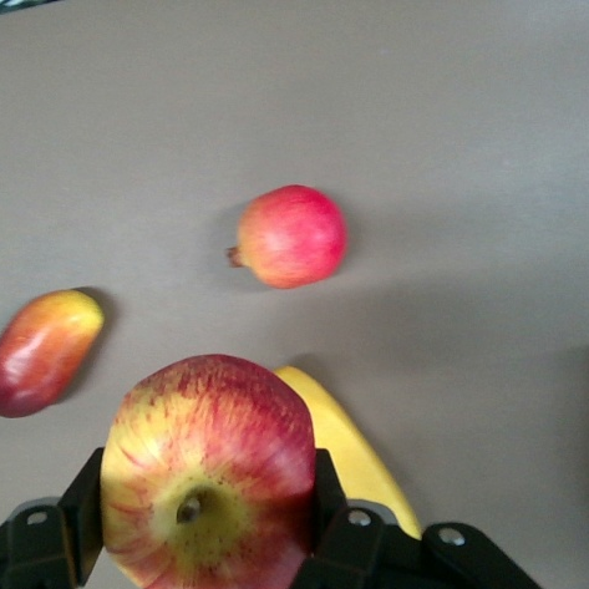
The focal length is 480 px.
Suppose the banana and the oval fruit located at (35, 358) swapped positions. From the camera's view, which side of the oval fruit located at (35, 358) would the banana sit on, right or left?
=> left
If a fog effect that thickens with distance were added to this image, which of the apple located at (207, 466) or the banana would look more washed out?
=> the banana
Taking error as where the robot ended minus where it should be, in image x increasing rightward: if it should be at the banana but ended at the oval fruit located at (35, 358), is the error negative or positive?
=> negative
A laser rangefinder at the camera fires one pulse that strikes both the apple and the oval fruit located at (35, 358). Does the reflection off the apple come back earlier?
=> yes
